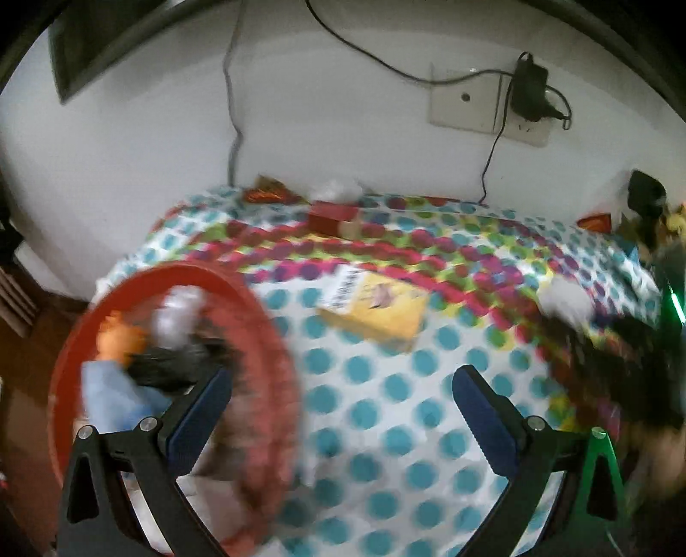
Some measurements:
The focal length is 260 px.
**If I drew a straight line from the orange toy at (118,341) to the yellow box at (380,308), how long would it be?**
26 cm.

